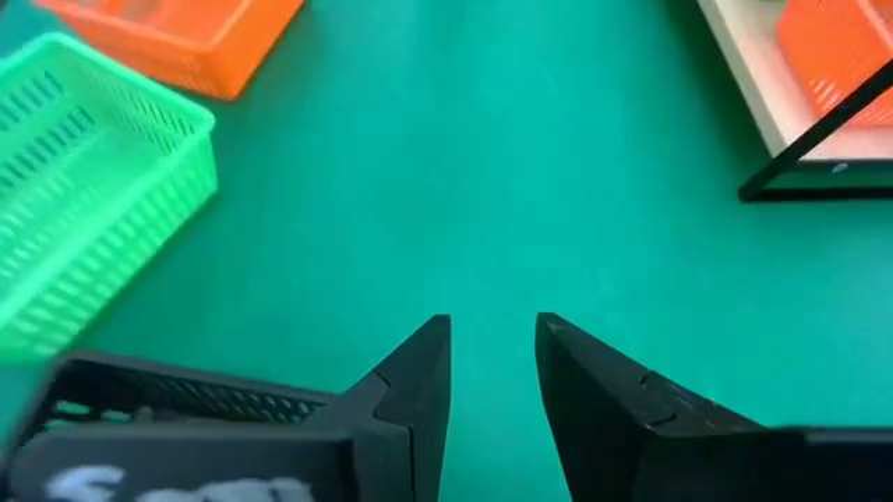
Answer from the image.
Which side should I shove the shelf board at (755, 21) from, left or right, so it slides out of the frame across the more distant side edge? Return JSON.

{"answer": "right"}

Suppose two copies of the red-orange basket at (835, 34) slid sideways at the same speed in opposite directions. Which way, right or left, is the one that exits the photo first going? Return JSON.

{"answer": "right"}

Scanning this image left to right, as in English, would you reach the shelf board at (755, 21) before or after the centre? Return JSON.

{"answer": "after"}

